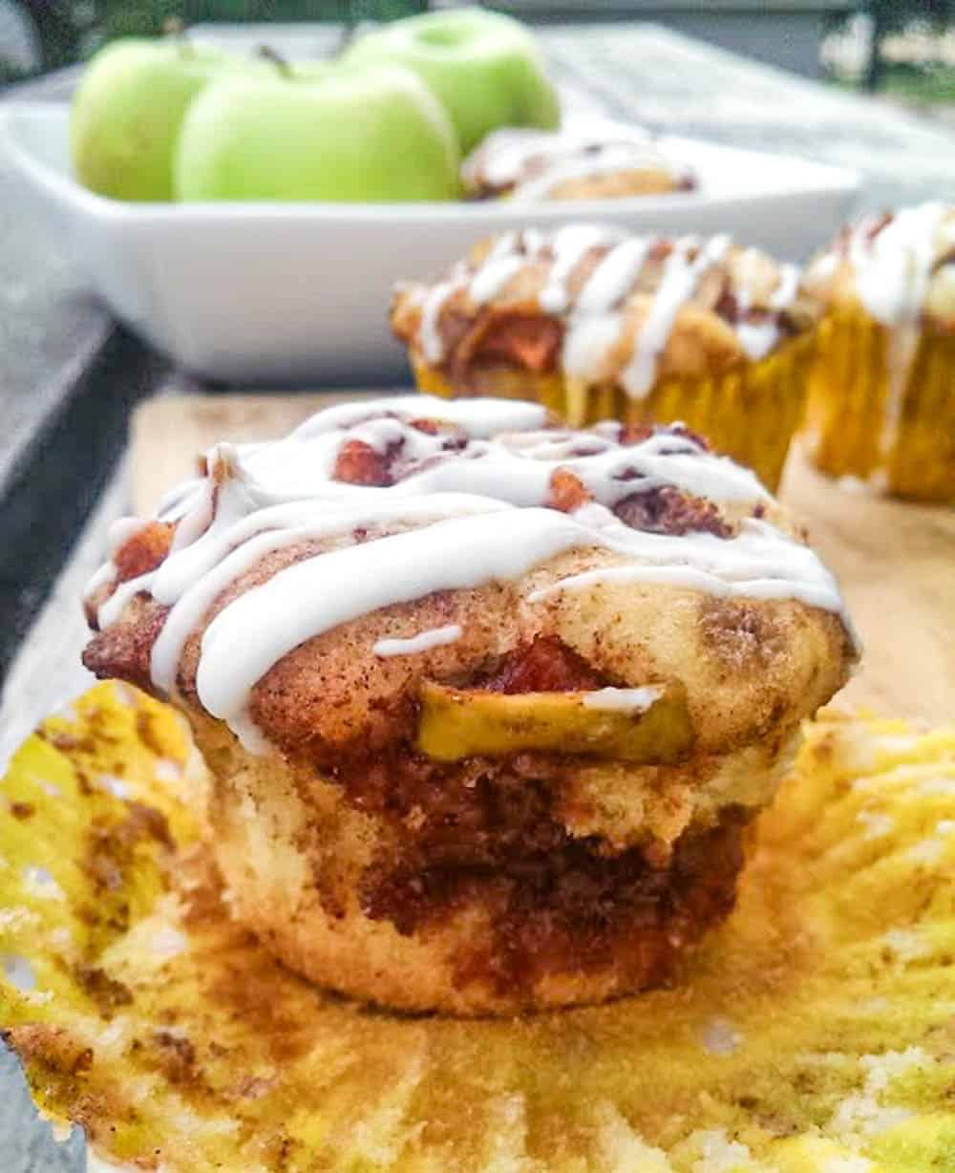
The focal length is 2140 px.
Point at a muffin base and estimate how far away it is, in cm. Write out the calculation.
Location: (477, 912)
Edges: (215, 852), (693, 941)
Span in the image = √((693 - 215)² + (941 - 852)²) = 486 px
True span ≈ 5.5 cm
Distance = focal length · true span / span in the image = 2140 · 5.5 / 486 = 24.2 cm
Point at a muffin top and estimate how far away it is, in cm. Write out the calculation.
Location: (466, 577)
Edges: (96, 577), (830, 577)
Span in the image = 830 - 96 = 734 px
True span ≈ 8.0 cm
Distance = focal length · true span / span in the image = 2140 · 8.0 / 734 = 23.3 cm
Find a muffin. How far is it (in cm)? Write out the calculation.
Location: (477, 689)
Edges: (89, 618), (794, 741)
Span in the image = √((794 - 89)² + (741 - 618)²) = 716 px
True span ≈ 7.9 cm
Distance = focal length · true span / span in the image = 2140 · 7.9 / 716 = 23.6 cm
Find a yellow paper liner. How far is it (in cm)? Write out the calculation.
Location: (692, 401)
Edges: (417, 384), (801, 412)
Span in the image = √((801 - 417)² + (412 - 384)²) = 385 px
True span ≈ 6.8 cm
Distance = focal length · true span / span in the image = 2140 · 6.8 / 385 = 37.8 cm
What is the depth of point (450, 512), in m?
0.234
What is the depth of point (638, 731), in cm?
22.5
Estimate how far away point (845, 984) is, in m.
0.242
